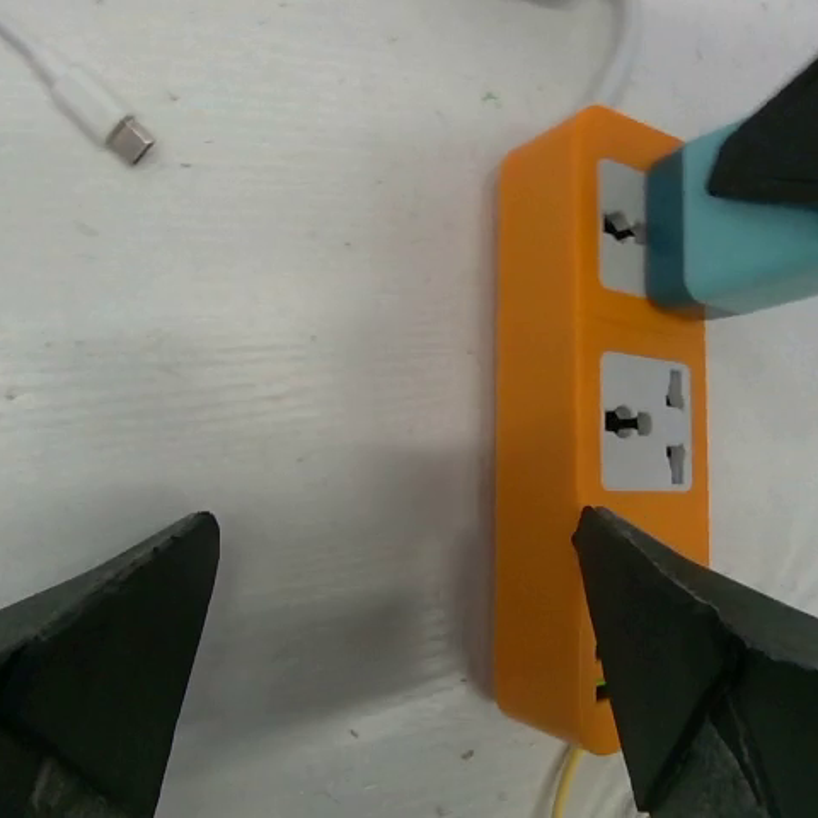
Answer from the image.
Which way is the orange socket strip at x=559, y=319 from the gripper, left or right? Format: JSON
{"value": "right"}
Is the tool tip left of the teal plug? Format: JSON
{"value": true}
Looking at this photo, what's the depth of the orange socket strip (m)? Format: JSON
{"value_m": 0.163}
